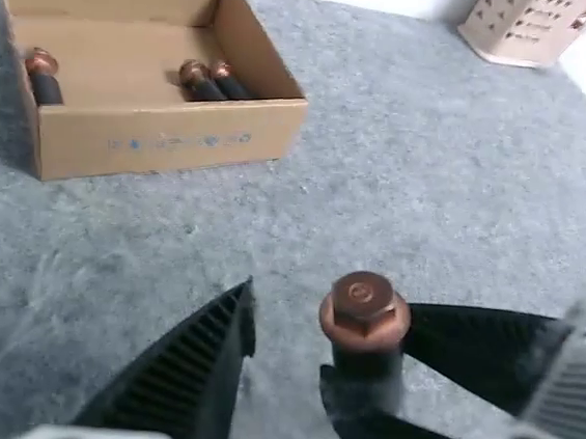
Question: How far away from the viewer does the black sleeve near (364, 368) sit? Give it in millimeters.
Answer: 103 millimeters, roughly.

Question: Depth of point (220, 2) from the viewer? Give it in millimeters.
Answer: Looks like 351 millimeters.

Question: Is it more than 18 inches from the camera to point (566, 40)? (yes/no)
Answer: Yes.

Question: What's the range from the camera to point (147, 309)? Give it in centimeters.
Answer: Around 22.0 centimeters.

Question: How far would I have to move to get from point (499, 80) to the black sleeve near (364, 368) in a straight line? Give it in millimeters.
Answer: Estimated: 516 millimeters.

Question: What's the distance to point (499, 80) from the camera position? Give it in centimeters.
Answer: About 53.3 centimeters.

